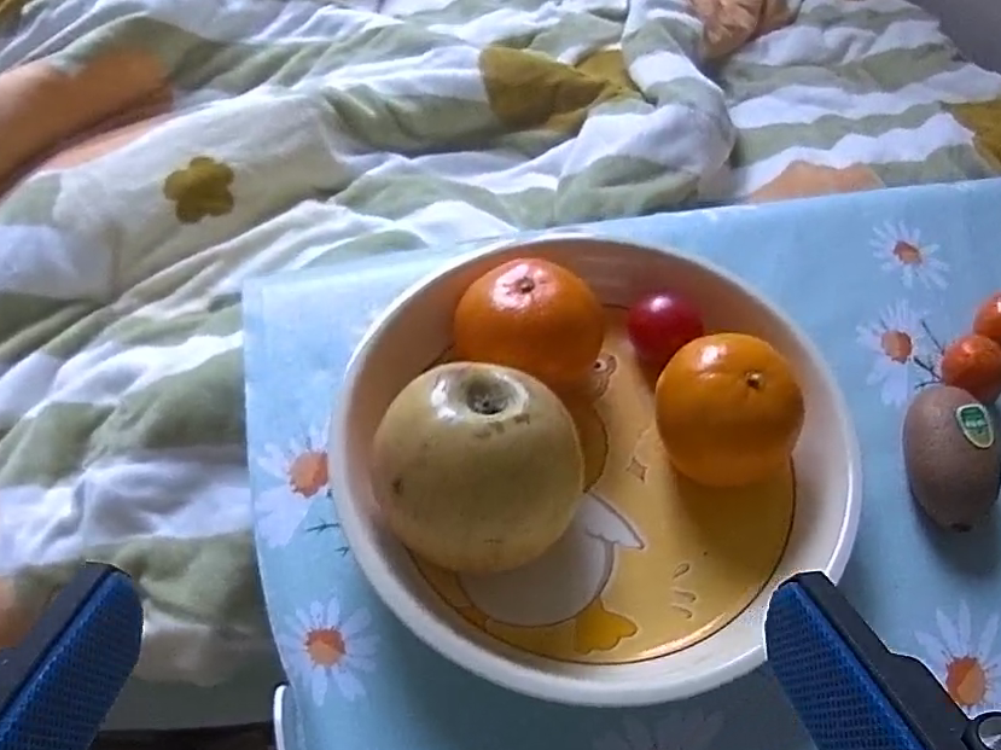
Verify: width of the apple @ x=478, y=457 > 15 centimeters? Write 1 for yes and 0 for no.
0
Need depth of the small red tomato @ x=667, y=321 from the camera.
30.1 centimeters.
